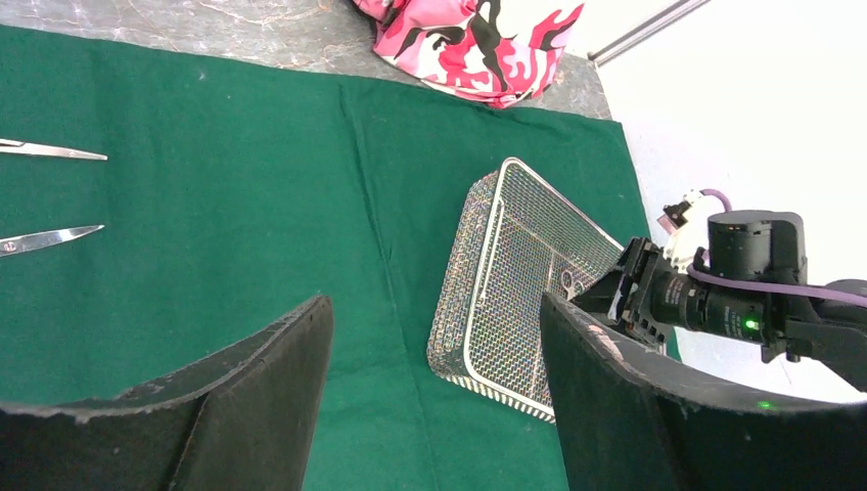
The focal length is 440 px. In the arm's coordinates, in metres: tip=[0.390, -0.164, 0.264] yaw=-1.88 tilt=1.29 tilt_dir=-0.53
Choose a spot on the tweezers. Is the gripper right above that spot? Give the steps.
Tweezers: at (10, 147)
Spot straight below the gripper: (244, 357)
Offset right in the image ≈ -0.160 m
Offset up in the image ≈ 0.122 m
Image right, in the arm's axes = (cos(yaw), sin(yaw)) = (cos(-1.88), sin(-1.88)) = (-0.304, -0.953)
Image up, in the arm's axes = (-sin(yaw), cos(yaw)) = (0.953, -0.304)
Move = offset right · image right + offset up · image up = -0.160 · (-0.304, -0.953) + 0.122 · (0.953, -0.304) = (0.165, 0.115) m
Goal = tip + move = (0.390, -0.164) + (0.165, 0.115) = (0.555, -0.049) m
Distance to move = √(0.165² + 0.115²) = 0.201 m
Lined up (within 0.02 m)? 0.201 ≥ 0.02, so no
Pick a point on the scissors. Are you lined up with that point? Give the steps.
Scissors: at (19, 244)
Spot straight below the gripper: (244, 357)
Offset right in the image ≈ -0.142 m
Offset up in the image ≈ 0.061 m
Image right, in the arm's axes = (cos(yaw), sin(yaw)) = (cos(-1.88), sin(-1.88)) = (-0.304, -0.953)
Image up, in the arm's axes = (-sin(yaw), cos(yaw)) = (0.953, -0.304)
Move = offset right · image right + offset up · image up = -0.142 · (-0.304, -0.953) + 0.061 · (0.953, -0.304) = (0.101, 0.117) m
Goal = tip + move = (0.390, -0.164) + (0.101, 0.117) = (0.491, -0.047) m
Distance to move = √(0.101² + 0.117²) = 0.155 m
Lined up (within 0.02 m)? 0.155 ≥ 0.02, so no
